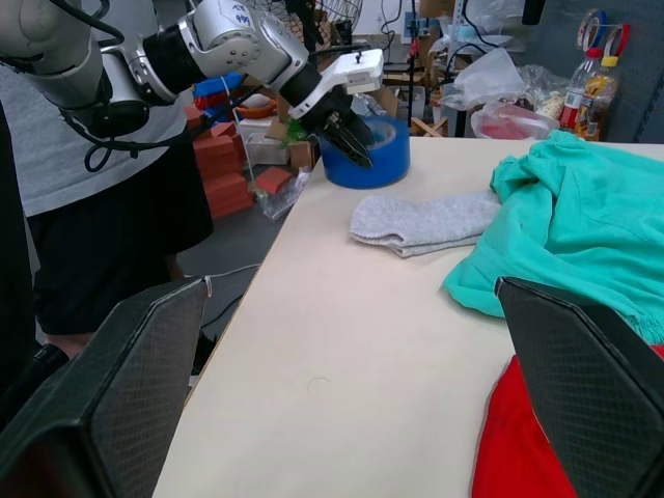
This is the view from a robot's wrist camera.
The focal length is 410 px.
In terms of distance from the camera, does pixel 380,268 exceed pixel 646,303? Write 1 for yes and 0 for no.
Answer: 1
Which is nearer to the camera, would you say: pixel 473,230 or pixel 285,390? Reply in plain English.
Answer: That would be pixel 285,390.
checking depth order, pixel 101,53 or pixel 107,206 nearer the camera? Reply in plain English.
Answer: The closer one is pixel 101,53.
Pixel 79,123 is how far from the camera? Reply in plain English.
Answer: 16.2 inches or so.
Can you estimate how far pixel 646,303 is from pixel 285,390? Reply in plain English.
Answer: Roughly 11.2 inches.
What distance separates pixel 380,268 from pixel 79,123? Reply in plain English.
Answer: About 13.4 inches.
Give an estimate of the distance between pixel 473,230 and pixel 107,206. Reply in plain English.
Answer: Best guess: 20.4 inches.
